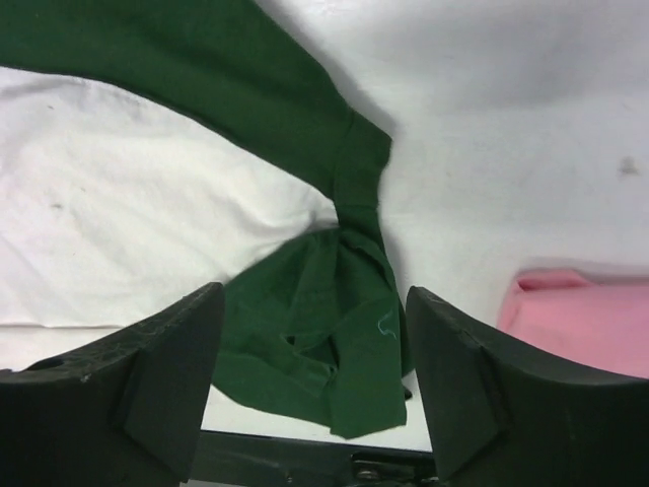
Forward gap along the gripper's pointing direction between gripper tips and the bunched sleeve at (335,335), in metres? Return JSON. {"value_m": 0.048}
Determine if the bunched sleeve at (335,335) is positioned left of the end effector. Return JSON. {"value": false}
